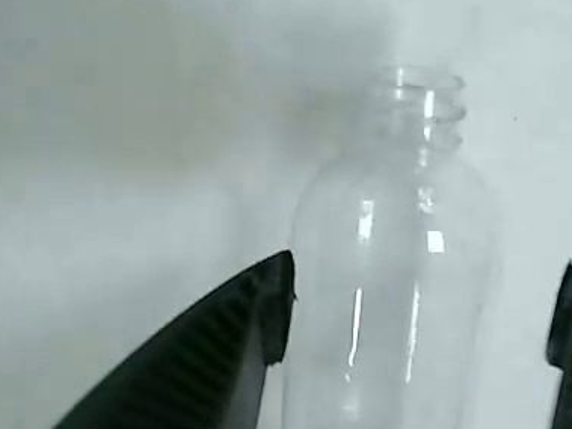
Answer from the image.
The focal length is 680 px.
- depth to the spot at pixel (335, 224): 150 mm
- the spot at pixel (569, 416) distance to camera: 89 mm
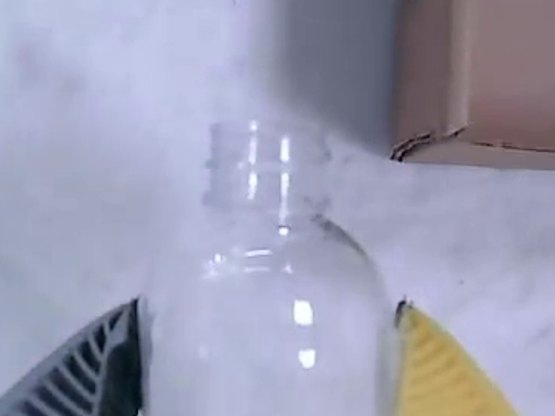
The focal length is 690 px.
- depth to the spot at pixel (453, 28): 150 mm
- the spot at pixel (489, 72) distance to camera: 193 mm
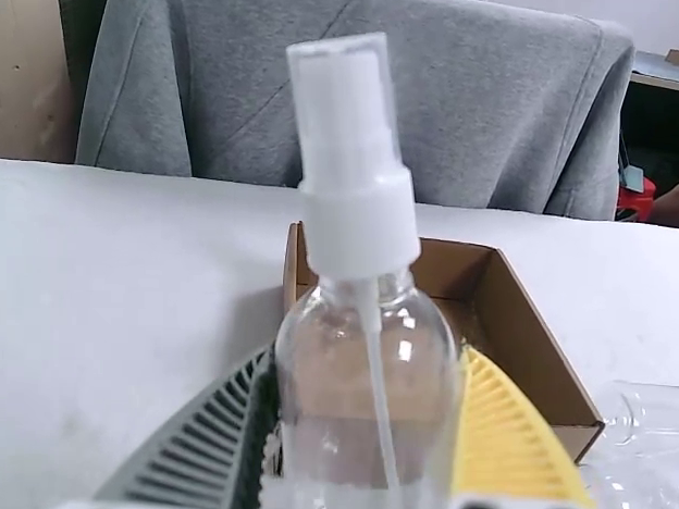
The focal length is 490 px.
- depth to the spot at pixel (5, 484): 217 mm
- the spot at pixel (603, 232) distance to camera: 517 mm
